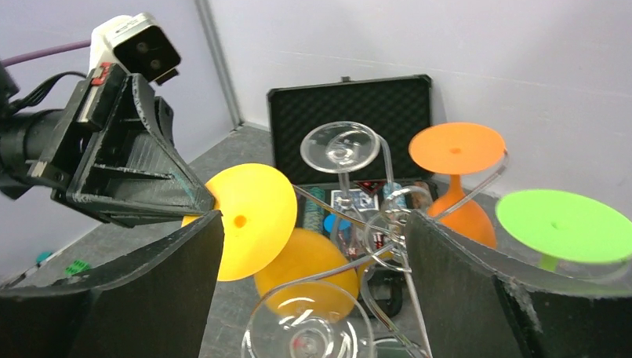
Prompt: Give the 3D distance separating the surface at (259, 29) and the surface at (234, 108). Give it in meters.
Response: 0.303 m.

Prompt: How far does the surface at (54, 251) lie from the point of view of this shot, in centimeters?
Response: 80.0 cm.

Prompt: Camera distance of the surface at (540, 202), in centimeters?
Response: 23.2 cm.

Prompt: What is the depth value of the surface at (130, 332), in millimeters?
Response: 74 mm.

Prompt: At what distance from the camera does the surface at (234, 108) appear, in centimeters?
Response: 109.6 cm.

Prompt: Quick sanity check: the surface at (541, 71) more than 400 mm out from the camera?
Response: Yes.

